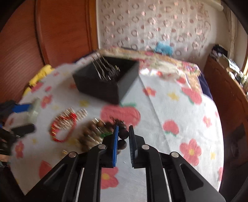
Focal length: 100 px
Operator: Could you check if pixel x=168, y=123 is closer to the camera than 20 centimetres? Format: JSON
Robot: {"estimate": true}
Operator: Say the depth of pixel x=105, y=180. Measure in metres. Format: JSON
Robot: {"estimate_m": 0.108}
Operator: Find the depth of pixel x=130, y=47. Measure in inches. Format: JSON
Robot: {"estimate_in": 72.8}
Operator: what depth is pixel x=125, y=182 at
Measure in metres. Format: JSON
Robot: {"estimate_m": 0.107}
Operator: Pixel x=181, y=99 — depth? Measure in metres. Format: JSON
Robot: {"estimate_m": 0.219}
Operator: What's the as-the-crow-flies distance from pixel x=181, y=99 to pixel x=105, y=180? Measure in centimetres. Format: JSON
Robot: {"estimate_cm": 24.5}
